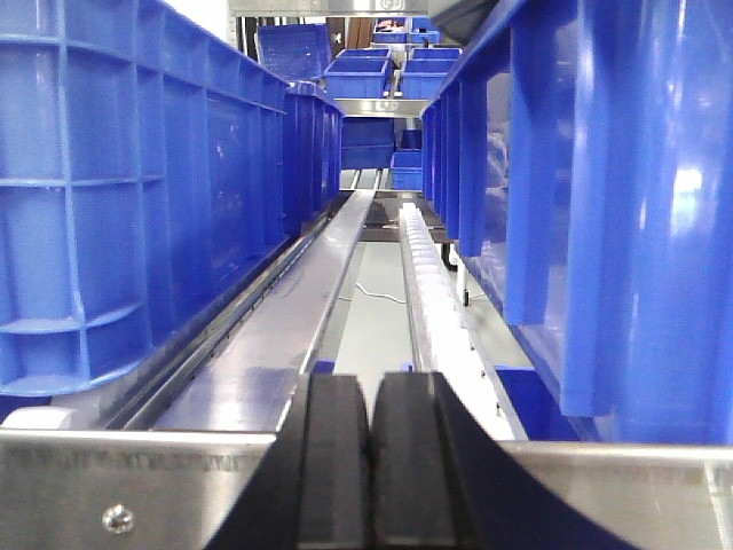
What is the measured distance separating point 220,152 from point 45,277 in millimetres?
168

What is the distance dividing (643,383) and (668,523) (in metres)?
0.041

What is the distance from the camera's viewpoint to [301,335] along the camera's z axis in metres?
0.327

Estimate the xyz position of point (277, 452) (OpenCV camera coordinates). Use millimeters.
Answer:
(-13, 29, 85)

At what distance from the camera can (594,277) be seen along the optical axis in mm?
203

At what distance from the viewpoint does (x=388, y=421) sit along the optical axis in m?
0.091

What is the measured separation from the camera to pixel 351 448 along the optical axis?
8.4 cm

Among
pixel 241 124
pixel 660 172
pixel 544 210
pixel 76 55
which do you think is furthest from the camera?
pixel 241 124

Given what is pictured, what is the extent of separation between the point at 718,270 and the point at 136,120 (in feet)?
0.751

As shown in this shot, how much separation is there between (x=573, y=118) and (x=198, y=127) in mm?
206

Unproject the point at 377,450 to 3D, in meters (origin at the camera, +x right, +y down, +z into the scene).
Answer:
(0.002, 0.029, 0.086)

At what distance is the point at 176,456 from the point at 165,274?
0.401ft

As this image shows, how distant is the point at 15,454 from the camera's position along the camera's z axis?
18.4 centimetres

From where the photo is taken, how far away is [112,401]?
0.816ft

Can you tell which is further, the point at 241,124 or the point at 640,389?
the point at 241,124

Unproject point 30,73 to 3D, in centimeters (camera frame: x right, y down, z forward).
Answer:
(-11.9, -6.5, 20.3)

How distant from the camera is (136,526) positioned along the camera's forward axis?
6.84 inches

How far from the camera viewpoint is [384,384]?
10.0cm

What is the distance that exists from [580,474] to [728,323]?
62 mm

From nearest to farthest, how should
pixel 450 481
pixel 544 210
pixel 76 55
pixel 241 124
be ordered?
pixel 450 481
pixel 76 55
pixel 544 210
pixel 241 124

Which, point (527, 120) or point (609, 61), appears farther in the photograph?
point (527, 120)

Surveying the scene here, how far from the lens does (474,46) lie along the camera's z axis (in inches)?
13.87

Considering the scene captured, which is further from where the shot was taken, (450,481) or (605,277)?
(605,277)
